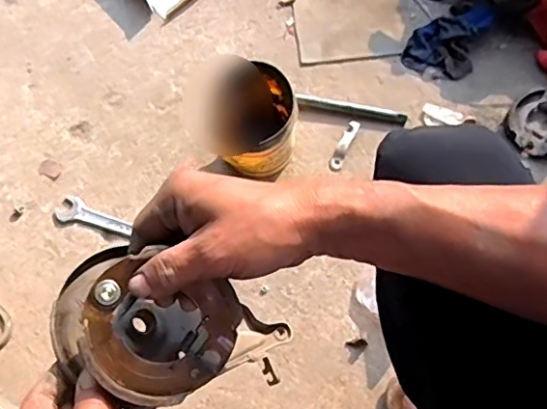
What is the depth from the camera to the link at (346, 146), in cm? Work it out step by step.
Opposite edges: (356, 120), (332, 171)
Physical size across the line of sight ≈ 8.0 cm
Size in the image = √((356 - 332)² + (171 - 120)²) = 56 px
Focal length ≈ 580 px
Depth = focal length · physical size / size in the image = 580 · 8.0 / 56 = 82.9 cm
